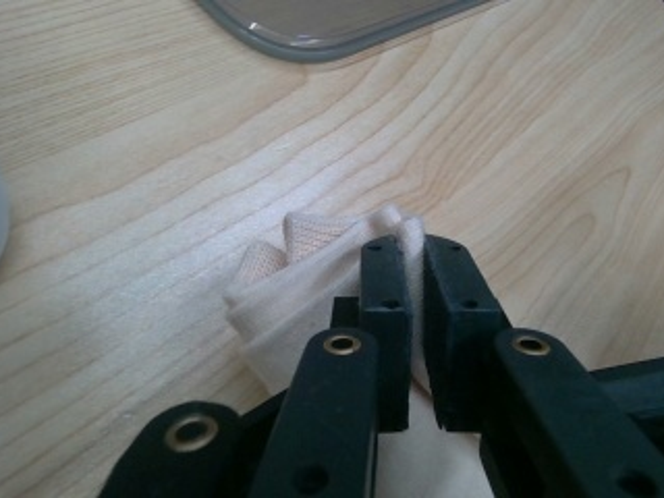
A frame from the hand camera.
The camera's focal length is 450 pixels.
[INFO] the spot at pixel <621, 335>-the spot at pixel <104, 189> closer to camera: the spot at pixel <104, 189>
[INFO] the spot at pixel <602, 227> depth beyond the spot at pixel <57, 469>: 8.5 cm
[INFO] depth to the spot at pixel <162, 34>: 17.2 cm
